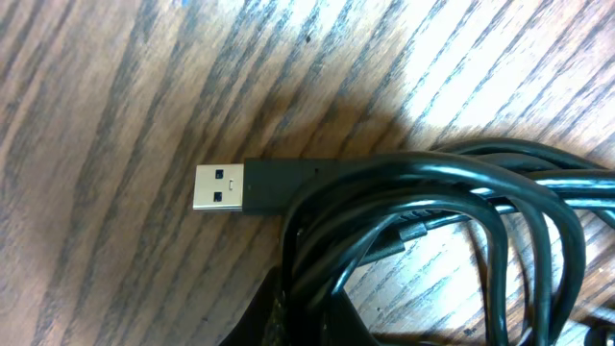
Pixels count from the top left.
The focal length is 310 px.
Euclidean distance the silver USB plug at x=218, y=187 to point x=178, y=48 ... 0.037 m
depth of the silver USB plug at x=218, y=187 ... 0.085 m
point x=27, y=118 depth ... 0.083 m
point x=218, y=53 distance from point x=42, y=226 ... 0.074 m
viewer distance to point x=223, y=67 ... 0.079 m
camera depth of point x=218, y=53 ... 0.078 m
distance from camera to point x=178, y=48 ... 0.078 m
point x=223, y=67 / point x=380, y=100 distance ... 0.041 m
